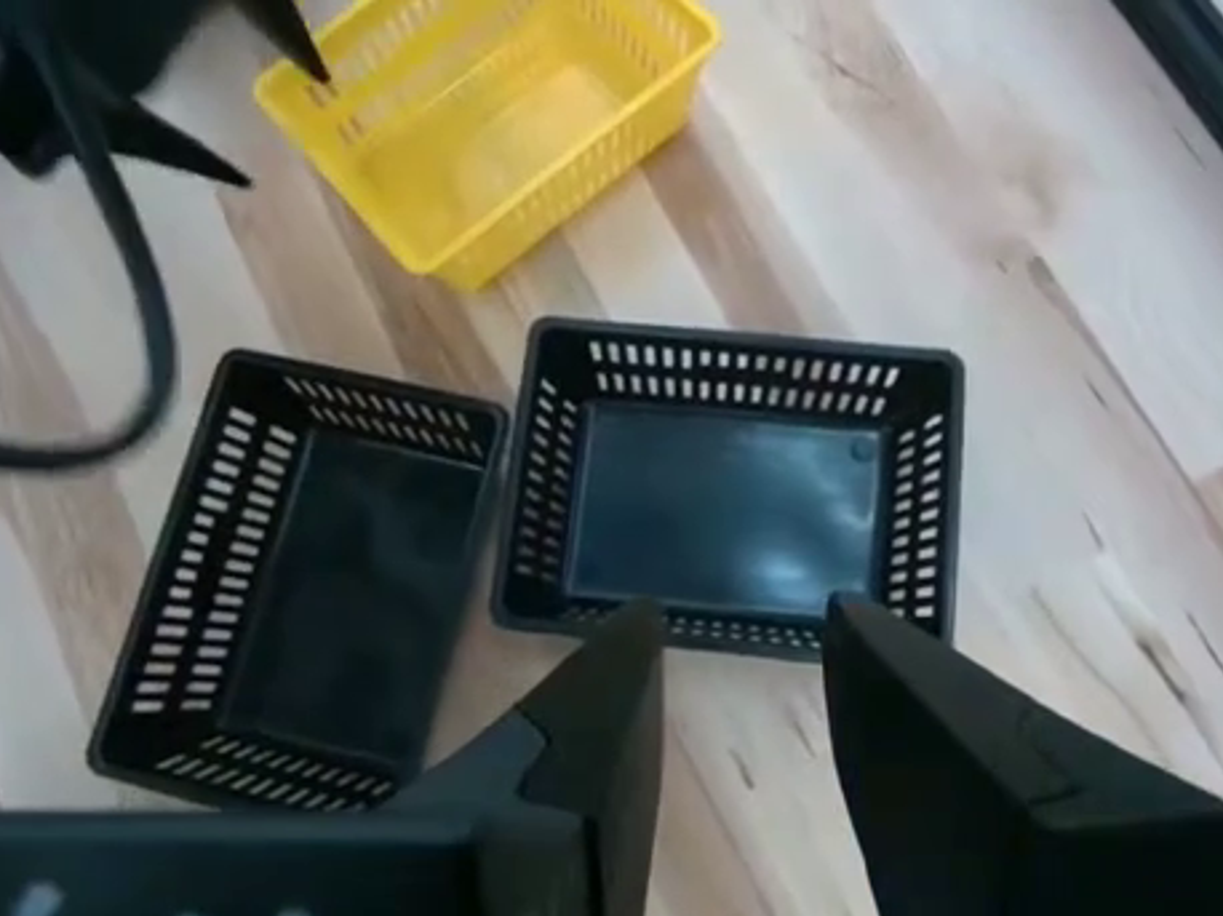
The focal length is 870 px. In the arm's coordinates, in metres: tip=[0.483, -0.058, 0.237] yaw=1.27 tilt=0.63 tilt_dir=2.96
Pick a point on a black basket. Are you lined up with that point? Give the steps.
Black basket: at (305, 591)
Spot straight below the gripper: (734, 695)
Error right in the image ~ -0.173 m
Error up in the image ~ 0.039 m
Image right, in the arm's axes = (cos(yaw), sin(yaw)) = (cos(1.27), sin(1.27)) = (0.296, 0.955)
Image up, in the arm's axes = (-sin(yaw), cos(yaw)) = (-0.955, 0.296)
Move = error right * image right + error up * image up = -0.173 * (0.296, 0.955) + 0.039 * (-0.955, 0.296) = (-0.088, -0.154) m
New position = tip + move = (0.483, -0.058) + (-0.088, -0.154) = (0.395, -0.212) m
Distance to move = sqrt((-0.088)**2 + (-0.154)**2) = 0.177 m
Lined up (within 0.02 m)? 0.177 >= 0.02, so no
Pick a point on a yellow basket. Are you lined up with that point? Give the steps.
Yellow basket: at (500, 102)
Spot straight below the gripper: (734, 695)
Error right in the image ~ -0.102 m
Error up in the image ~ 0.262 m
Image right, in the arm's axes = (cos(yaw), sin(yaw)) = (cos(1.27), sin(1.27)) = (0.296, 0.955)
Image up, in the arm's axes = (-sin(yaw), cos(yaw)) = (-0.955, 0.296)
Move = error right * image right + error up * image up = -0.102 * (0.296, 0.955) + 0.262 * (-0.955, 0.296) = (-0.280, -0.020) m
New position = tip + move = (0.483, -0.058) + (-0.280, -0.020) = (0.203, -0.078) m
Distance to move = sqrt((-0.280)**2 + (-0.020)**2) = 0.281 m
Lined up (within 0.02 m)? 0.281 >= 0.02, so no
